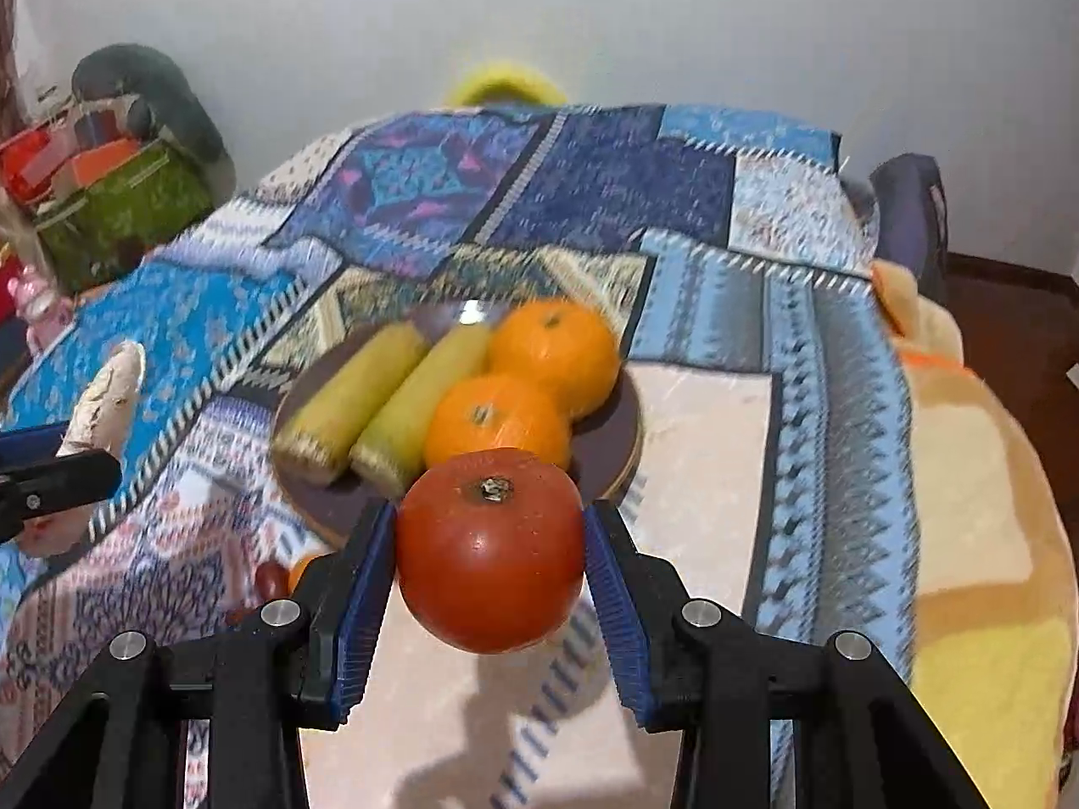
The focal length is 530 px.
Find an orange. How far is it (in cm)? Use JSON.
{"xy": [554, 343], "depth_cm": 24.6}
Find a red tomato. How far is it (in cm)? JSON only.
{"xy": [489, 527], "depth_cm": 10.4}
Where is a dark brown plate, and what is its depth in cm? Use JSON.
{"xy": [606, 443], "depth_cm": 24.7}
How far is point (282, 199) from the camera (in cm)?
50.6
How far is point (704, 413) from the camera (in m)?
0.26
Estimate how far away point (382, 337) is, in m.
0.29
